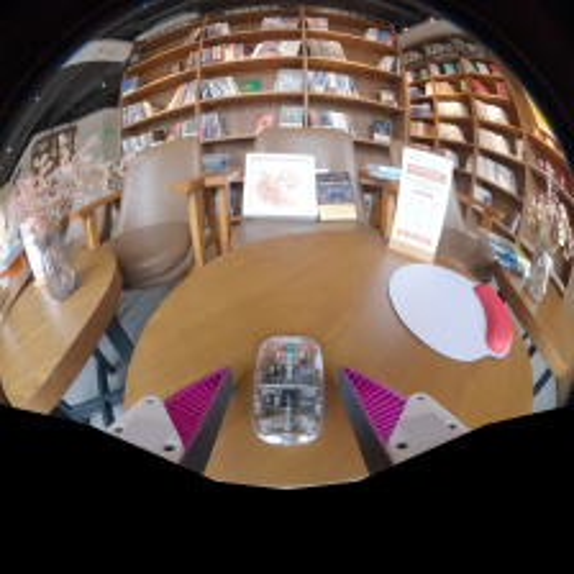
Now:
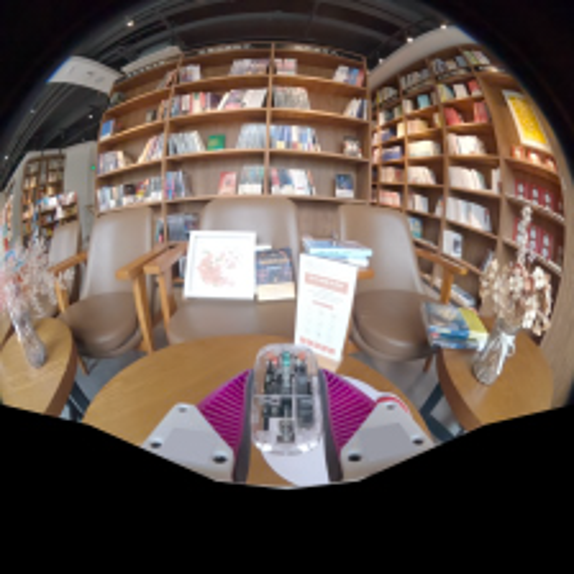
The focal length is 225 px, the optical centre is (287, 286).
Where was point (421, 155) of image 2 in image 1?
[450, 113]
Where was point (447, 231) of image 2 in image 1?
[477, 187]
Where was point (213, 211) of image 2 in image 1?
[267, 137]
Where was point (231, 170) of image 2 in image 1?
[268, 112]
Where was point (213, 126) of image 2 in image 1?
[247, 73]
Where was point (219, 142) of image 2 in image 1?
[254, 86]
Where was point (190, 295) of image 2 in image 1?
[249, 214]
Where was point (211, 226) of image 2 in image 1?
[267, 150]
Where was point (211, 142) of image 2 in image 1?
[245, 86]
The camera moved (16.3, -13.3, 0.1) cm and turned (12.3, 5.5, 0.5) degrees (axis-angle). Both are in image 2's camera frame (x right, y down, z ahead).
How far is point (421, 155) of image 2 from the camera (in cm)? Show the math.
Same point in image 1: (450, 113)
Lens distortion: too large to triangulate
Depth by eye ≈ 204.8 cm
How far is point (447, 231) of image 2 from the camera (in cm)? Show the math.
Same point in image 1: (477, 187)
Lens distortion: too large to triangulate
Depth by eye ≈ 192.3 cm
